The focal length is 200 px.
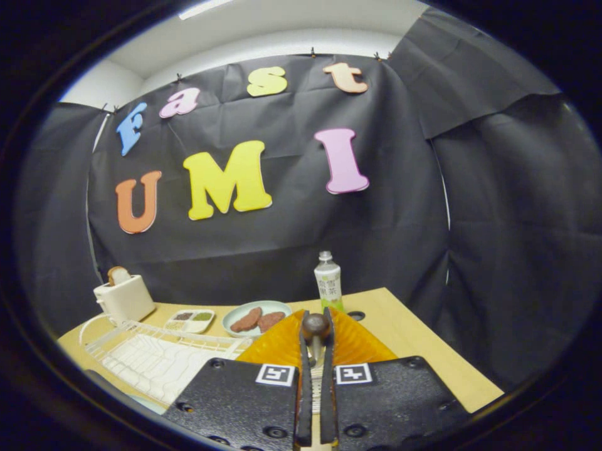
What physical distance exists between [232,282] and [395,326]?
0.601m

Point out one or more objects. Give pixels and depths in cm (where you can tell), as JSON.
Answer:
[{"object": "wooden table", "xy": [412, 344], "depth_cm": 27.5}, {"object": "spoon", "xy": [316, 325]}, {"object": "small divided tray", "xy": [190, 321], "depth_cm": 49.6}, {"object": "clear bottle", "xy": [328, 285]}, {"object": "orange ribbed plate", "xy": [281, 347]}, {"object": "white wire dish rack", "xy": [155, 360]}]

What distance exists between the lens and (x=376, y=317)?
0.427 metres

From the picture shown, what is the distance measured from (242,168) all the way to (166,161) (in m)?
0.398

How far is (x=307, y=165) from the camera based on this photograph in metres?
0.747

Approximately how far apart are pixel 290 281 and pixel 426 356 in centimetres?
56.7

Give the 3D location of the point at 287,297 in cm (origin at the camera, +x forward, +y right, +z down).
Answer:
(73.0, -5.6, 31.4)

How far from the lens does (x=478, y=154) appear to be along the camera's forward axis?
453mm

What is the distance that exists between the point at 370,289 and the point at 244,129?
91.9 centimetres

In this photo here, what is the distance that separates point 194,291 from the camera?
0.722 metres

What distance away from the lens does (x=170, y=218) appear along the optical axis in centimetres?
72.5

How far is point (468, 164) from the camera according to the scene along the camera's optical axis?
52.2cm

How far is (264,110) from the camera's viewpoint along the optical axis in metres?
0.749

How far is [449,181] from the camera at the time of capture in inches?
25.58

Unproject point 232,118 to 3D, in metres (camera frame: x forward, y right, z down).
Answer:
(0.743, -0.317, -0.546)
